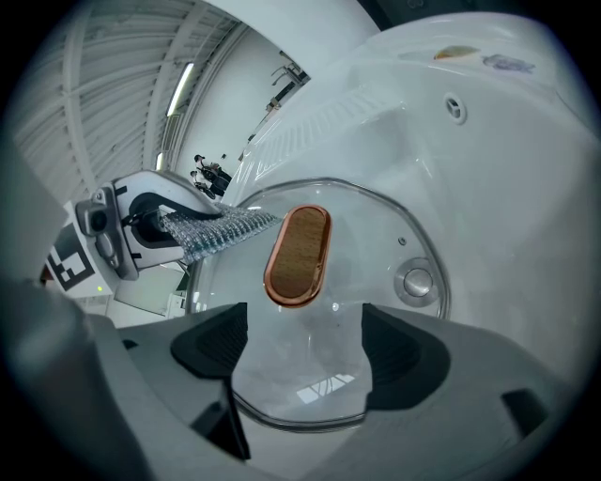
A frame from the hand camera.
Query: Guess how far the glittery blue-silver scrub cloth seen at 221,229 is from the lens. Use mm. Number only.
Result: 104
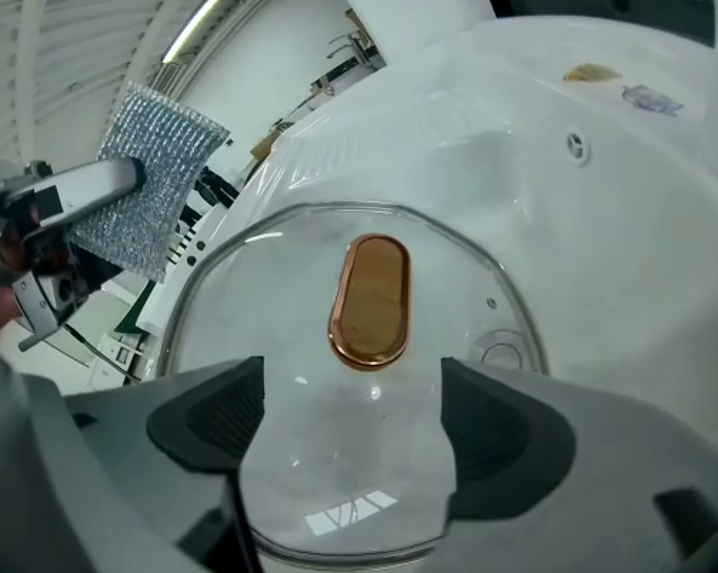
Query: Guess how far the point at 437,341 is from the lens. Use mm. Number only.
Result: 209
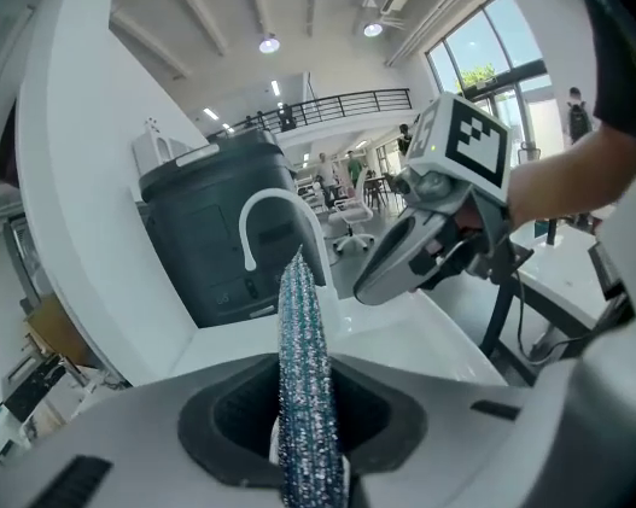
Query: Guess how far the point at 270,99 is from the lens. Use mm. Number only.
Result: 4284
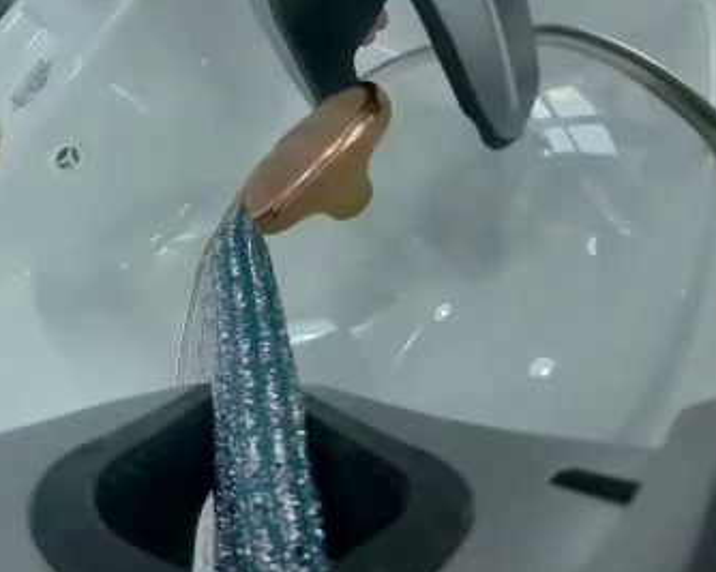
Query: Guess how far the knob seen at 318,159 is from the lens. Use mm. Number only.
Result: 107
